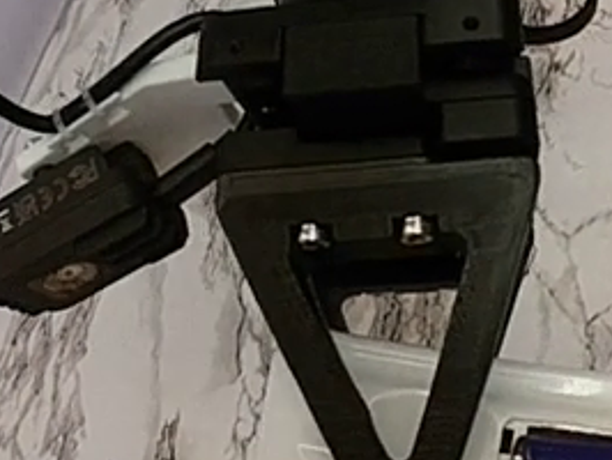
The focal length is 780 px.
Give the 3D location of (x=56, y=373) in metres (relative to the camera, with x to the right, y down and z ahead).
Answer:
(-0.165, 0.095, 0.492)

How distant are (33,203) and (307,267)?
74 millimetres

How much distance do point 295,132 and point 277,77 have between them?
0.047ft

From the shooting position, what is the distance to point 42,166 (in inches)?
7.54

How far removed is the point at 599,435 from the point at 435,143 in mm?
70

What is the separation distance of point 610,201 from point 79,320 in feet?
1.12

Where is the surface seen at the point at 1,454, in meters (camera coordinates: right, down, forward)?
(-0.212, 0.154, 0.497)

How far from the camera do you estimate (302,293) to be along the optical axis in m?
0.16

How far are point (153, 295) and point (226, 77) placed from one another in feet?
1.08

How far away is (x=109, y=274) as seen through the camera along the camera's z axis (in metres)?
0.21

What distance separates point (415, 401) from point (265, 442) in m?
0.04

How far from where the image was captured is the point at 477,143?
14.5 centimetres

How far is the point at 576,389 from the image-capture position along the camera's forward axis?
0.16 m

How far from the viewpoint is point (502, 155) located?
5.77 inches

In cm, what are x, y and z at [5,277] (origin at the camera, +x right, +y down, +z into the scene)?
(-7.6, 1.3, 18.8)

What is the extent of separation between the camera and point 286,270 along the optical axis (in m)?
0.16

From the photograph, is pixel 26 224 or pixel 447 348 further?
pixel 26 224

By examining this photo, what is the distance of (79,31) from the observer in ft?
2.24

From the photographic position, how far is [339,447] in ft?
0.52
